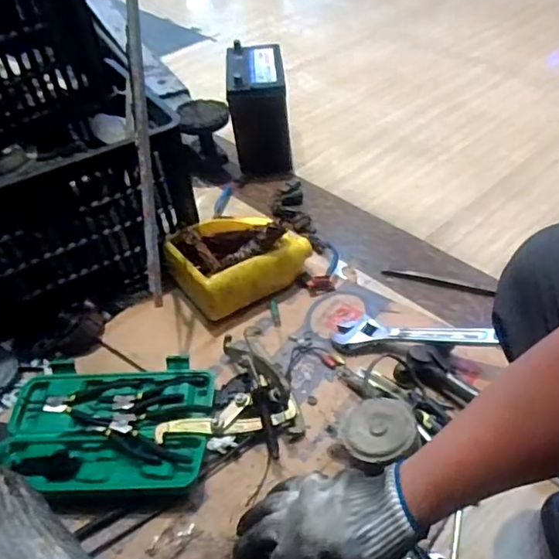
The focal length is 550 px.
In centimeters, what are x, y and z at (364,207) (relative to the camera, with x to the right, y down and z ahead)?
(19.3, -16.0, 123.5)

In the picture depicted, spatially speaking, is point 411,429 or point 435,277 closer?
point 411,429

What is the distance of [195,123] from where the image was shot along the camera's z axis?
1.25m

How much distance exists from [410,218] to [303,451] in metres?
0.62

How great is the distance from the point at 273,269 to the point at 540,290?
1.842ft

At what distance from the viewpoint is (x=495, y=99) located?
1.57 meters

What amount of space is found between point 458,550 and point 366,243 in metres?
0.62

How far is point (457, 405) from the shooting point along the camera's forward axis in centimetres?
77.5

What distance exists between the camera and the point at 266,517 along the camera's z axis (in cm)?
45.6

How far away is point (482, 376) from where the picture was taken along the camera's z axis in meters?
0.84

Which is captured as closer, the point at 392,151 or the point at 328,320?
the point at 328,320

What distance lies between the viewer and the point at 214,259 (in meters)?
0.99

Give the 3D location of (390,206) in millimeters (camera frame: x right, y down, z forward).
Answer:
(249, -163, 1226)

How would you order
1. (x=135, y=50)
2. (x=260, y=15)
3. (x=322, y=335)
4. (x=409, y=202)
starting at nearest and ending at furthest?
(x=135, y=50) → (x=322, y=335) → (x=409, y=202) → (x=260, y=15)

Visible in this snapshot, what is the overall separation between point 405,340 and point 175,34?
1430mm

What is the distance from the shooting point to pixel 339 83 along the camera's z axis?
5.672ft

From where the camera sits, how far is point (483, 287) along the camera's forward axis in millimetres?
991

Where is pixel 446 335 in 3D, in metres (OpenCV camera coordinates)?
(0.261, 0.087, 0.833)

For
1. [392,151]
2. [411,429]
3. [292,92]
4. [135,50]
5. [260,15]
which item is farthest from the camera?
[260,15]

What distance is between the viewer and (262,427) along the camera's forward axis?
778 mm

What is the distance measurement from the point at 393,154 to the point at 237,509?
976 millimetres

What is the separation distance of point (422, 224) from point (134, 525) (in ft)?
2.61

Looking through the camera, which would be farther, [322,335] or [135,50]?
[322,335]
